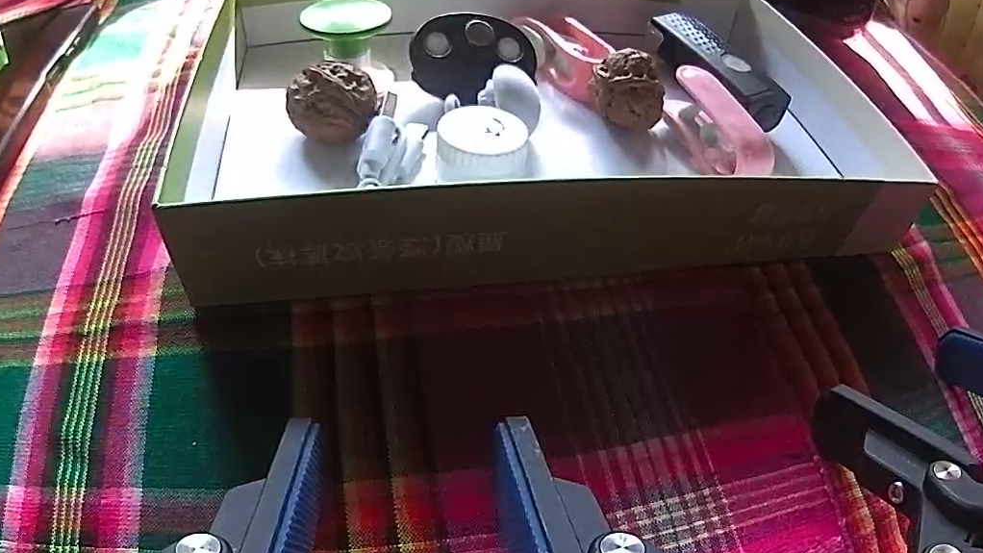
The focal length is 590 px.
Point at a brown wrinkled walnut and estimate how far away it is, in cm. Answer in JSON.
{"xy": [333, 100], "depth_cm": 17.6}
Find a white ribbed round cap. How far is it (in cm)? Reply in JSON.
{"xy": [482, 143], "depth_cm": 16.2}
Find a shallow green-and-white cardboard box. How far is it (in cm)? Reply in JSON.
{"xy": [543, 227], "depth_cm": 13.8}
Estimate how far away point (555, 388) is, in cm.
13.7
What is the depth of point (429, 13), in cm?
23.6
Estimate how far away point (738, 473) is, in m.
0.121
